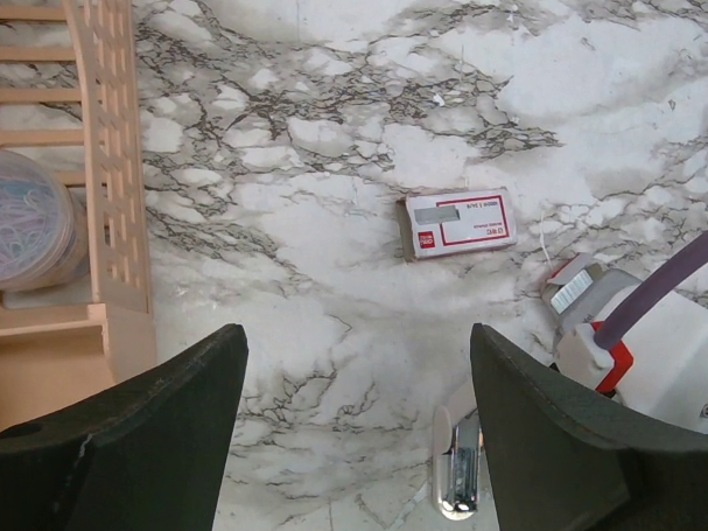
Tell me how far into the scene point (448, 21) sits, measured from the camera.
13.3 in
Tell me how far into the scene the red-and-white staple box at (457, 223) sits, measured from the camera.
11.9 in
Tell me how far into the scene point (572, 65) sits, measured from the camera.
13.9 in
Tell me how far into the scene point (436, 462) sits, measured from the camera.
11.4 in
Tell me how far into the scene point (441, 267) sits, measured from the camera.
12.3 in
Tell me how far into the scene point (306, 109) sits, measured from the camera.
12.3 in
